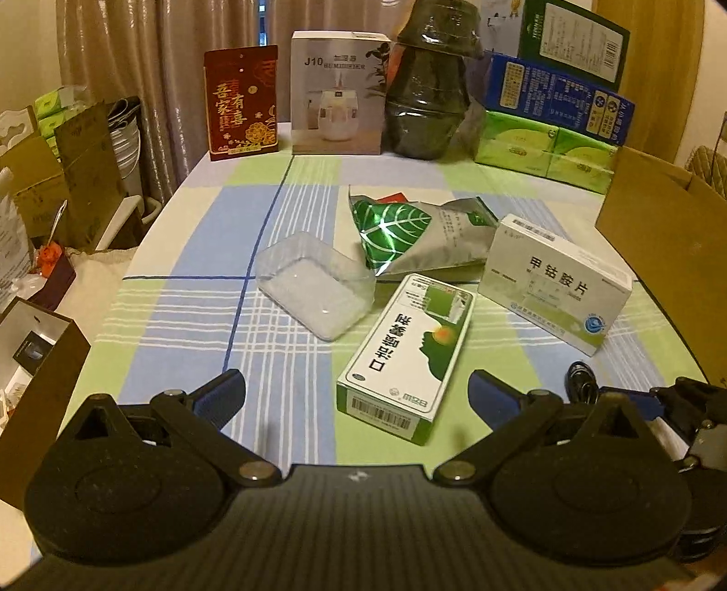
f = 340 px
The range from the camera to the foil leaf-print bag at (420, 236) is 0.253 metres.
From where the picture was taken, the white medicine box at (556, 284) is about 0.235 metres away.
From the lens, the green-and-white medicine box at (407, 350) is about 0.196 metres away.
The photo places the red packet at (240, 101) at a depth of 0.390 metres.
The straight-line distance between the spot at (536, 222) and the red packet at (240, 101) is 0.419 metres.
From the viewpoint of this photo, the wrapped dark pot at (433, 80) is 0.399 metres away.
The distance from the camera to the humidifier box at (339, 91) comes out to 0.407 metres.
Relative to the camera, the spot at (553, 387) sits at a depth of 0.215 metres.
